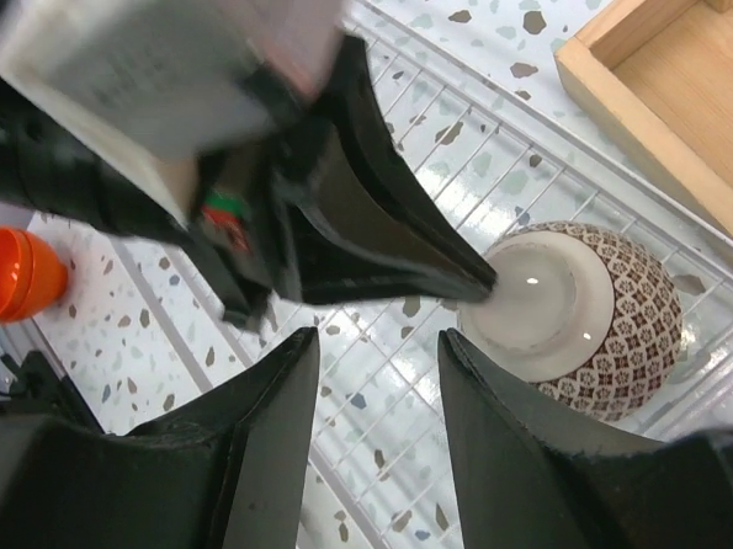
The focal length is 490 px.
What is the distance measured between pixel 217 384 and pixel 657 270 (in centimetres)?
38.3

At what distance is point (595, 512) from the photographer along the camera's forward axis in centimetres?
4.9

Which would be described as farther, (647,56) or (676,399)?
(647,56)

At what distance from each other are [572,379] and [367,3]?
1.253ft

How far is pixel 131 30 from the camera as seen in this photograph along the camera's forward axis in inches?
2.86

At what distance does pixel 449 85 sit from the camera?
388 mm

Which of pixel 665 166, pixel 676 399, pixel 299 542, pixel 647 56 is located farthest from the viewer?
pixel 299 542

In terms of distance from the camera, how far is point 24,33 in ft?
0.25

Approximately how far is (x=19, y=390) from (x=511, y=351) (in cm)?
62.0

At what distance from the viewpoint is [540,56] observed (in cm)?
35.7

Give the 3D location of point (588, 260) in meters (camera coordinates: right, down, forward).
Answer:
(0.101, -0.006, 0.218)

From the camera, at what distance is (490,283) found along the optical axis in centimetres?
20.0

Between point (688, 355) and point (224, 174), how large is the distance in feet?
0.97

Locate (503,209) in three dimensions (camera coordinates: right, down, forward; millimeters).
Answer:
(100, -47, 353)

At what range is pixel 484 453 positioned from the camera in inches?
3.40

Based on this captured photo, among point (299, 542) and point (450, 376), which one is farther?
point (299, 542)

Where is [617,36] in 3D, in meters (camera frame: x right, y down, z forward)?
(0.156, -0.148, 0.294)

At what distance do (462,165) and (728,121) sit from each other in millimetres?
170

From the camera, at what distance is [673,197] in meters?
0.28

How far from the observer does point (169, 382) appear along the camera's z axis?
49.6 centimetres

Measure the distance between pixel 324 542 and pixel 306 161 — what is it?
1.179ft

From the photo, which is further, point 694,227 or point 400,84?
point 400,84

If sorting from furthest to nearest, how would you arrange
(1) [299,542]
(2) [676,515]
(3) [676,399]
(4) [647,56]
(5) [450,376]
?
(1) [299,542], (4) [647,56], (3) [676,399], (5) [450,376], (2) [676,515]
